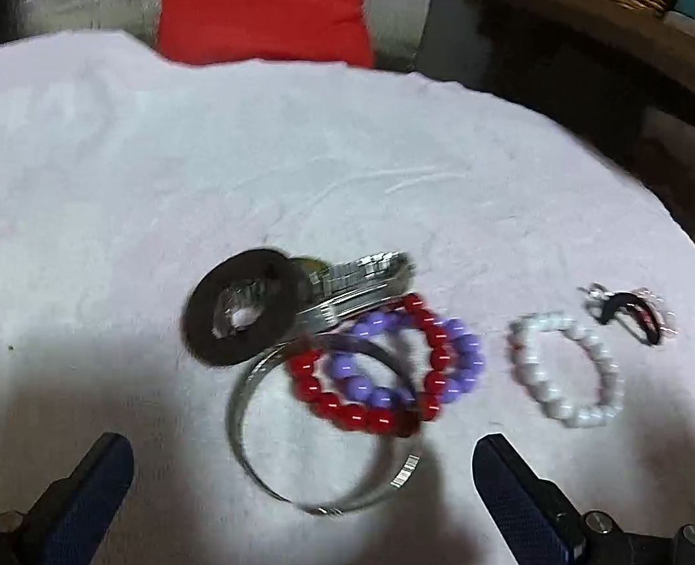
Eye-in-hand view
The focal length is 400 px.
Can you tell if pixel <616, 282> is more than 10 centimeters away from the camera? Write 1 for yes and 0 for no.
1
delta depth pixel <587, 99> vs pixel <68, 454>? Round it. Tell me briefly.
65 centimeters.
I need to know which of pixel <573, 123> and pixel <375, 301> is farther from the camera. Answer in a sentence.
It would be pixel <573, 123>.
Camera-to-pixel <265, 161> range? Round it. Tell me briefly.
26 centimeters.
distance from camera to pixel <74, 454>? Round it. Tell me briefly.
Close to 10 centimeters.
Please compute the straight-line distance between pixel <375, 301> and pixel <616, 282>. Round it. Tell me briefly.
20 centimeters or so.
